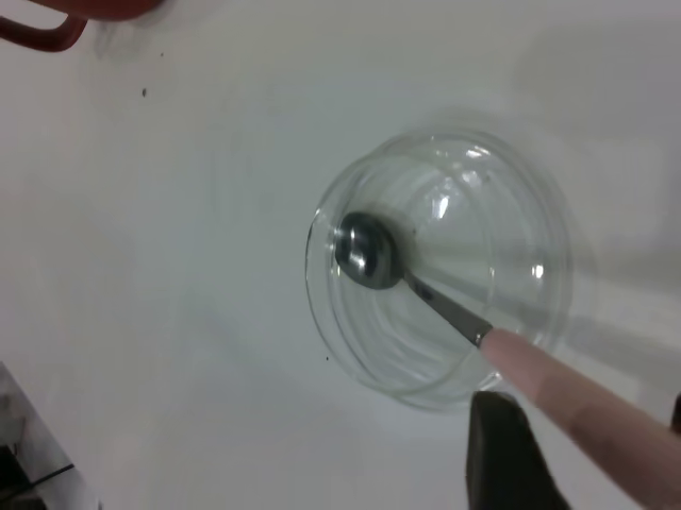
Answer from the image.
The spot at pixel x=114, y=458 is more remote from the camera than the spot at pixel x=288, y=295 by 11.1 cm.
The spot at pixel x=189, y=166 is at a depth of 30.9 cm.
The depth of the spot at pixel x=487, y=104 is 19.4 cm.
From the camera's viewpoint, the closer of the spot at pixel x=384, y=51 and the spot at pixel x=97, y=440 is the spot at pixel x=384, y=51.
